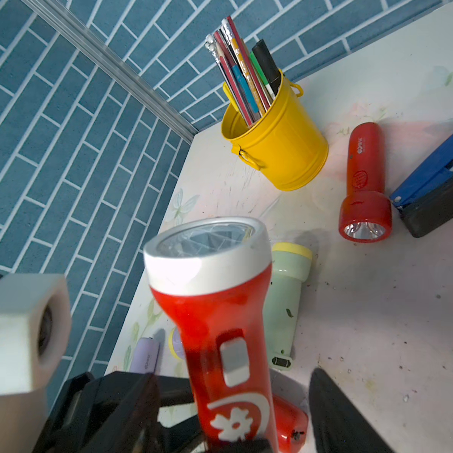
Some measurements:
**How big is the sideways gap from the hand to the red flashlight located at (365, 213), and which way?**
126 mm right

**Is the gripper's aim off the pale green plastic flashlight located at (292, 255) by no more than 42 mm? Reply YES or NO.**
NO

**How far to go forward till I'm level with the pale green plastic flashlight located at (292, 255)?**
173 mm

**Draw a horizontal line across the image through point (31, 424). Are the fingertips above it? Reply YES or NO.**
YES

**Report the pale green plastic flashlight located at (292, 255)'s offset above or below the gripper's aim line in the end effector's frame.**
53 mm down

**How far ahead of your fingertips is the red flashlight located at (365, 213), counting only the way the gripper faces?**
156 mm

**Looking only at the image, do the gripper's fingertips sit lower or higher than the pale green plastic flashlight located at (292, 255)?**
lower

